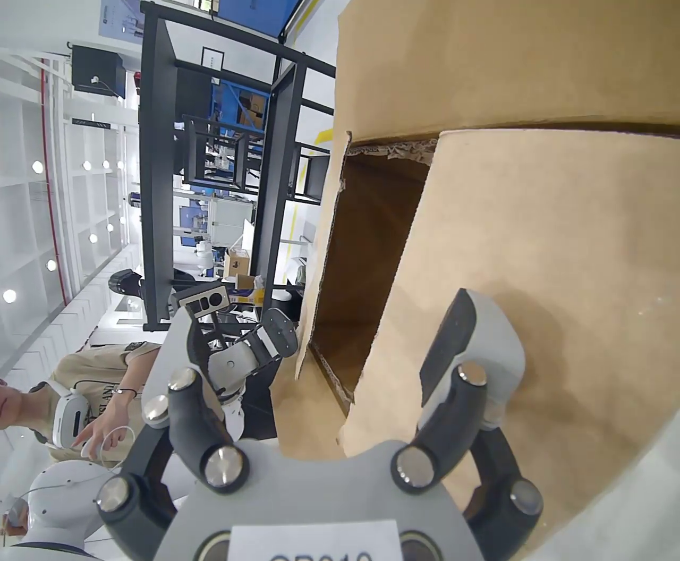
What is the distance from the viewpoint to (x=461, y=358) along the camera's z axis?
7.7cm

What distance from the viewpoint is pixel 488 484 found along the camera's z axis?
0.065m

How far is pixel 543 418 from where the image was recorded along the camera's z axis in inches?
3.82

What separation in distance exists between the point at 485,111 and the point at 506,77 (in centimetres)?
1.6

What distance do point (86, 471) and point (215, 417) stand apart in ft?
1.940

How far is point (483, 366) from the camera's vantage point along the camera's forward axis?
0.246 ft

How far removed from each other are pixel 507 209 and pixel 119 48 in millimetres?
3977

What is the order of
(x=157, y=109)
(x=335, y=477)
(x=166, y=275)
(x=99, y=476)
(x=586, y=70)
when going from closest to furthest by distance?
(x=335, y=477), (x=586, y=70), (x=99, y=476), (x=157, y=109), (x=166, y=275)

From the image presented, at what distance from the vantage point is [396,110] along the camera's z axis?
0.591ft

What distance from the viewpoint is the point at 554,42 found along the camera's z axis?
8.9 centimetres

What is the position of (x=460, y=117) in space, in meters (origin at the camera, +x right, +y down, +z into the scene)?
(0.070, -0.083, 0.134)

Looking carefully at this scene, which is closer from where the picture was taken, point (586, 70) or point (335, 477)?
point (335, 477)

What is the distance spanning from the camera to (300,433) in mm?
284

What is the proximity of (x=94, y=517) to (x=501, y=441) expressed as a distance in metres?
0.626

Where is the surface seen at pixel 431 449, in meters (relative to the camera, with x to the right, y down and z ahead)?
(0.024, 0.043, 0.060)

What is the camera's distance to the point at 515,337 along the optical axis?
7.6cm

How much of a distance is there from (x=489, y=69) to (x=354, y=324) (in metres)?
0.331

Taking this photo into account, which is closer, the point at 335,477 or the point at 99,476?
the point at 335,477

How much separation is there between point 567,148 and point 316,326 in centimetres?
32.3

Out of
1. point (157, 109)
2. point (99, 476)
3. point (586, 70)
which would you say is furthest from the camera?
point (157, 109)

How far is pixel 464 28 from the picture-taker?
124 mm

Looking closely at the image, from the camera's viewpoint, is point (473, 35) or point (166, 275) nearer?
point (473, 35)

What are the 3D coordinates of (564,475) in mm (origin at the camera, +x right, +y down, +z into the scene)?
(92, 80, 90)
